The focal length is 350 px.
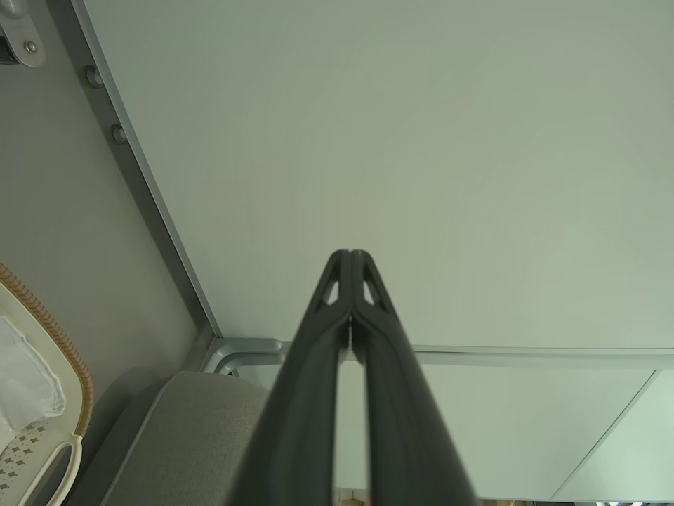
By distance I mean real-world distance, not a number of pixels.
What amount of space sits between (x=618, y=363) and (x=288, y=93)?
90.9cm

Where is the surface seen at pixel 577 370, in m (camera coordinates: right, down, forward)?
(0.574, 0.280, 0.804)

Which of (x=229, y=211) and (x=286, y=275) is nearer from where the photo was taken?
(x=229, y=211)

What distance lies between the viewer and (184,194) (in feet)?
2.13

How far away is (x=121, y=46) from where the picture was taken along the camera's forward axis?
19.66 inches

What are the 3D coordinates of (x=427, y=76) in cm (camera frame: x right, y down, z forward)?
(13.3, -25.6, 48.4)

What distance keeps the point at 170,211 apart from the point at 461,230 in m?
0.56

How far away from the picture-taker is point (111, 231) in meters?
0.63

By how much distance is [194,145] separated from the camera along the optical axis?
587 millimetres

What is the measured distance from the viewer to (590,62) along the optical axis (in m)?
0.44

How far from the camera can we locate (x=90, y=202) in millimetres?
586

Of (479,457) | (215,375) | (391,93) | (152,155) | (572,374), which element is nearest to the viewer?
(391,93)

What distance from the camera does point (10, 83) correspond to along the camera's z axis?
1.459ft

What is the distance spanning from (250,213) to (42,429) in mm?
431

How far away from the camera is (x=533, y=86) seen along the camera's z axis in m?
0.47

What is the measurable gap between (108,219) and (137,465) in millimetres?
417

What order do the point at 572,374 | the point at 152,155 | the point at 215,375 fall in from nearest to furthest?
the point at 152,155
the point at 215,375
the point at 572,374

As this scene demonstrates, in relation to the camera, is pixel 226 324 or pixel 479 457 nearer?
pixel 226 324

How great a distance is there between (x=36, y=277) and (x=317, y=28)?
539 millimetres

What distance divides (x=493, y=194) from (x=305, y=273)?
399 millimetres

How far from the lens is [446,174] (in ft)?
1.88

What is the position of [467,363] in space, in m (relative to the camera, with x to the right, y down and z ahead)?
(0.320, 0.268, 0.835)

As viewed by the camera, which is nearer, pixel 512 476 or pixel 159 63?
pixel 159 63
